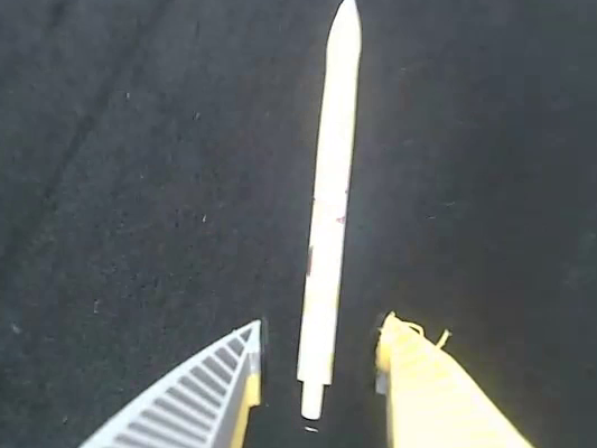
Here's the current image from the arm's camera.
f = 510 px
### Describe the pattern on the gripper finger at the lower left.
Parallel ridges or slats

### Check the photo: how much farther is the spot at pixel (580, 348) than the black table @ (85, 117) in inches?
1.7 in

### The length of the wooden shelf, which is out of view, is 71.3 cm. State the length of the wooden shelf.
The wooden shelf is 71.3 cm long.

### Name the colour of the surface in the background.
Black or very dark grey

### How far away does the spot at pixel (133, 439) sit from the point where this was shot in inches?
3.4 in

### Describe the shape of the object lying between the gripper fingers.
It is long and slender, with a tapered tip at one end and a narrow stub at the other.

